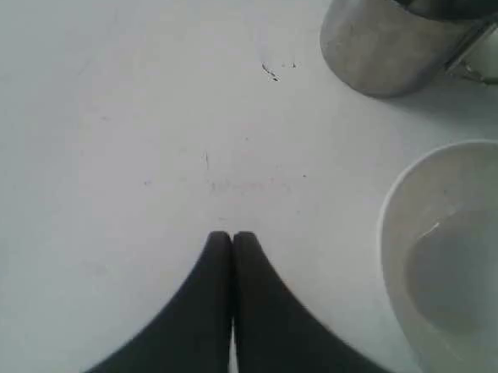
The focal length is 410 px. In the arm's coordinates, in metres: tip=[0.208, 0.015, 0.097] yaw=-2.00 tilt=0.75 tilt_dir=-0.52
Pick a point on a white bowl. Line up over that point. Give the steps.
White bowl: at (444, 255)
Where the gripper would land: (212, 287)
Gap right in the picture ~ 0.123 m
Gap up in the picture ~ 0.018 m
Picture right, in the arm's axes = (cos(yaw), sin(yaw)) = (cos(-2.00), sin(-2.00)) = (-0.416, -0.909)
Picture up, in the arm's axes = (-sin(yaw), cos(yaw)) = (0.909, -0.416)
Move = gap right * picture right + gap up * picture up = 0.123 * (-0.416, -0.909) + 0.018 * (0.909, -0.416) = (-0.035, -0.119) m
Target = tip + move = (0.208, 0.015) + (-0.035, -0.119) = (0.173, -0.104) m
Length of the move = sqrt((-0.035)**2 + (-0.119)**2) = 0.124 m
Lined up already (within 0.02 m)? 0.124 >= 0.02, so no
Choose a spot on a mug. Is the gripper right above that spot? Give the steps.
Mug: at (396, 25)
Where the gripper would land: (212, 287)
Gap right in the picture ~ 0.081 m
Gap up in the picture ~ 0.113 m
Picture right, in the arm's axes = (cos(yaw), sin(yaw)) = (cos(-2.00), sin(-2.00)) = (-0.416, -0.909)
Picture up, in the arm's axes = (-sin(yaw), cos(yaw)) = (0.909, -0.416)
Move = gap right * picture right + gap up * picture up = 0.081 * (-0.416, -0.909) + 0.113 * (0.909, -0.416) = (0.069, -0.121) m
Target = tip + move = (0.208, 0.015) + (0.069, -0.121) = (0.277, -0.106) m
Length of the move = sqrt(0.069**2 + (-0.121)**2) = 0.139 m
Lined up (within 0.02 m)? 0.139 >= 0.02, so no
